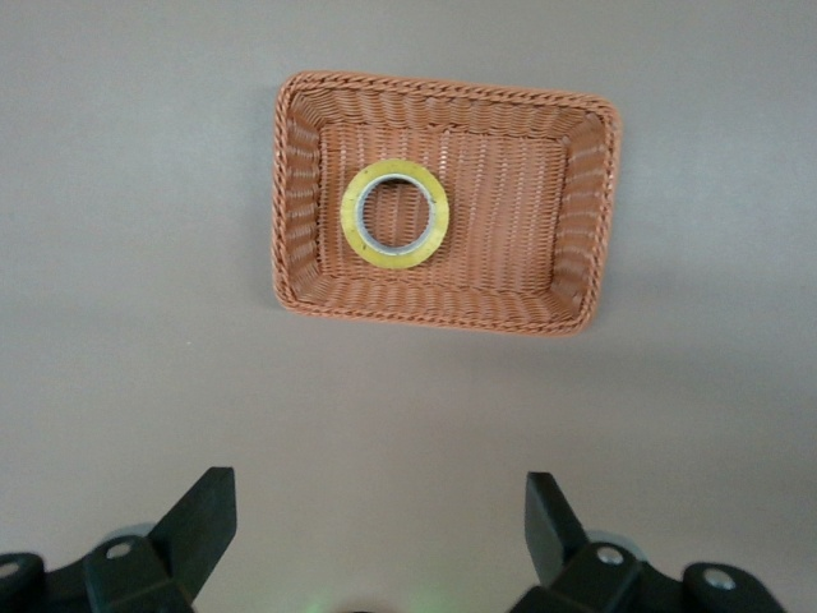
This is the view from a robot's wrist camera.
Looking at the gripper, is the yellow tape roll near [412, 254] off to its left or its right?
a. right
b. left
a.
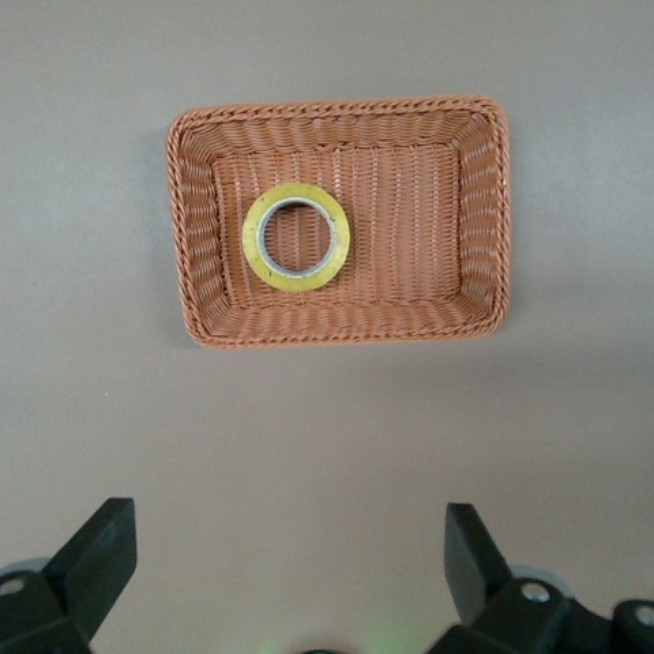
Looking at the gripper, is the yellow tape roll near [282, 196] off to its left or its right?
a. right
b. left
b.
